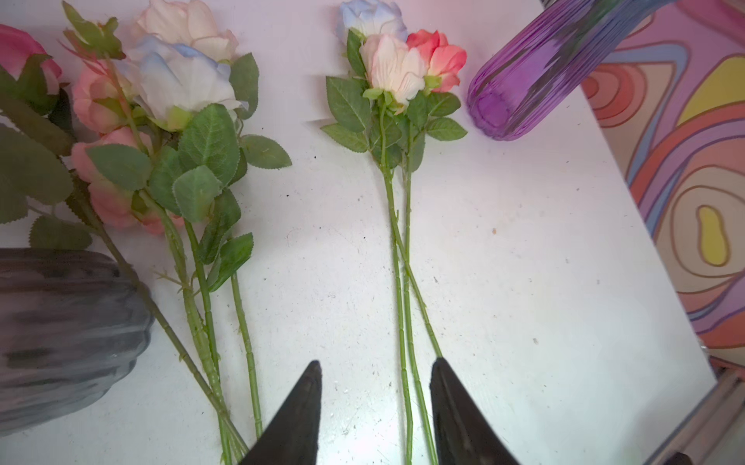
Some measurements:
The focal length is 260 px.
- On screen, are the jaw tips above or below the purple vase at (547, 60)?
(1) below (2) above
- 1
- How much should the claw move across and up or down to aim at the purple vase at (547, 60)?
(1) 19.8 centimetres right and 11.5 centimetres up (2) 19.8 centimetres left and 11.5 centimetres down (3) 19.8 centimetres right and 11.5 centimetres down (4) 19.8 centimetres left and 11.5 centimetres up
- 1
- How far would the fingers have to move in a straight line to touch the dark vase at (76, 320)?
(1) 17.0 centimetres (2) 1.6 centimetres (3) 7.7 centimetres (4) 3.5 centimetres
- 1
